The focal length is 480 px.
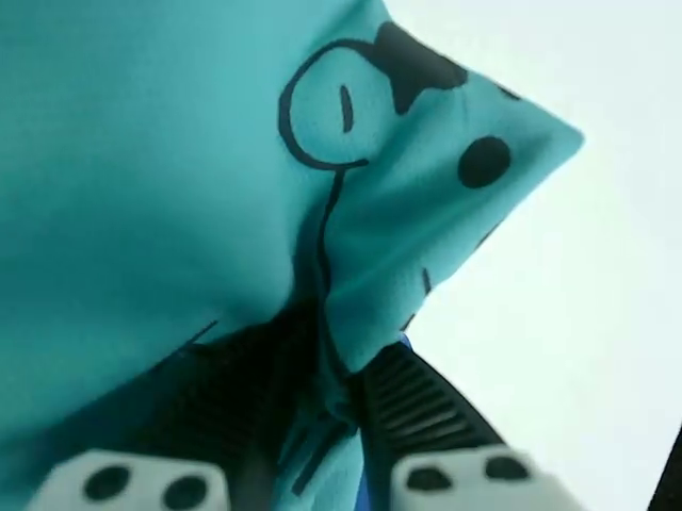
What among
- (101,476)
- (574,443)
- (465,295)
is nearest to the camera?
(101,476)

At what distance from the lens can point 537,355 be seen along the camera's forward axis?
0.775 feet

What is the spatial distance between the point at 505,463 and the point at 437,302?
13.2 centimetres

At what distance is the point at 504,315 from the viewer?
22.4 centimetres

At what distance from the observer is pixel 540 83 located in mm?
212

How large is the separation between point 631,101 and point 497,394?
156mm

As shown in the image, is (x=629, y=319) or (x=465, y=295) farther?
(x=629, y=319)

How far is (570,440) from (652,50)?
0.662 feet

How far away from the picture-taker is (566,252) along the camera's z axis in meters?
0.233

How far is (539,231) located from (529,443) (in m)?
0.108

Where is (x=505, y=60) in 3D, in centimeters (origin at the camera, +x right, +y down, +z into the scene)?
(6.6, -8.3, 20.4)

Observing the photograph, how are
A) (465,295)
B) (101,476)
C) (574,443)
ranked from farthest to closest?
(574,443) > (465,295) > (101,476)

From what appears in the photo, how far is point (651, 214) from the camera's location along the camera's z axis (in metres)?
0.252

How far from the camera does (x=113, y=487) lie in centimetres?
7.2

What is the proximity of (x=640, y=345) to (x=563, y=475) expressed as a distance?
82mm

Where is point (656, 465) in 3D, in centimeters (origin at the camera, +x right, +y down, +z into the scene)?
(18.4, 12.6, 28.8)

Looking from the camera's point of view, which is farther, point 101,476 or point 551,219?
point 551,219

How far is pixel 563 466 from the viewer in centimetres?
25.5

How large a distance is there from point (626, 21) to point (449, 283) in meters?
0.151

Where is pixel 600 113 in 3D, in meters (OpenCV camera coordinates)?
(0.118, -0.068, 0.229)

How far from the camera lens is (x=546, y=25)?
8.23 inches

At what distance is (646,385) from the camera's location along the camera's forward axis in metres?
0.272

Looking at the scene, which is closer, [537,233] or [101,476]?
[101,476]
